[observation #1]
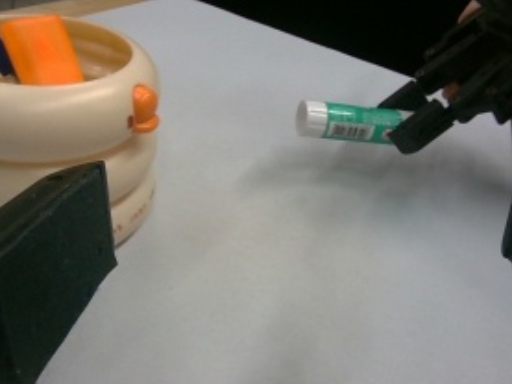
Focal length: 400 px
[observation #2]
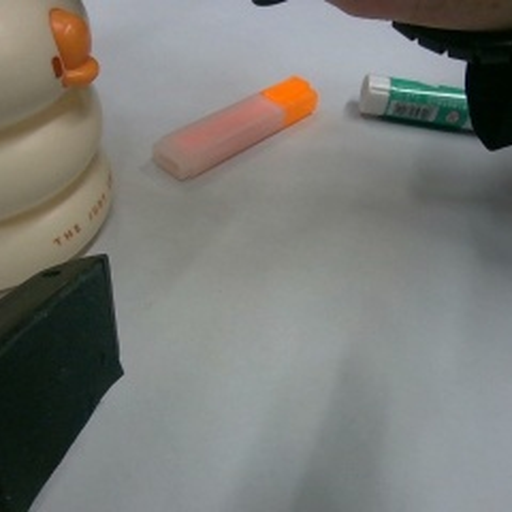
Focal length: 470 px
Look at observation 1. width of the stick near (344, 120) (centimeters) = 2.4
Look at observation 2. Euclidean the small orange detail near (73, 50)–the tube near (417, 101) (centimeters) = 22.4
